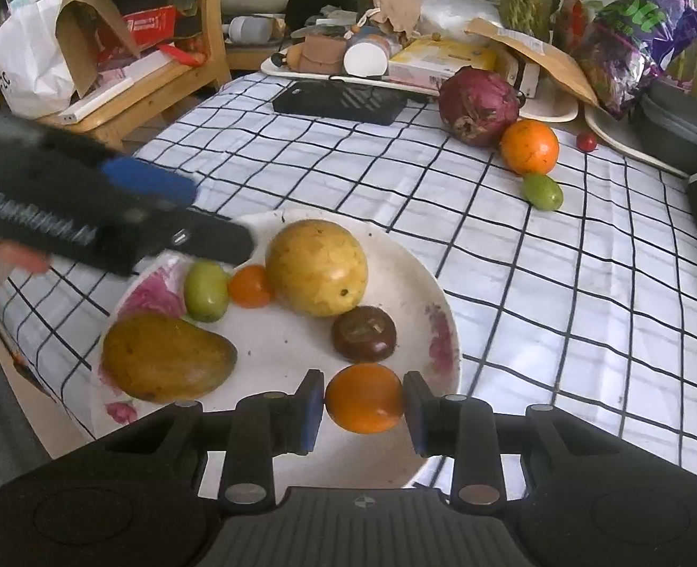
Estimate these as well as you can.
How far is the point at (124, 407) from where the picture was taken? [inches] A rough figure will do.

8 in

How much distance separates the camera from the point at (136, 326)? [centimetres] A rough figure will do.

19 cm

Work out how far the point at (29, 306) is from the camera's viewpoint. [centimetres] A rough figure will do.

26 cm

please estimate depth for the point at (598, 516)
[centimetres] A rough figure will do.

4 cm

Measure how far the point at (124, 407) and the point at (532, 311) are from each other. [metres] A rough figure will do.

0.25 m

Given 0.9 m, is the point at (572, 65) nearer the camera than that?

Yes

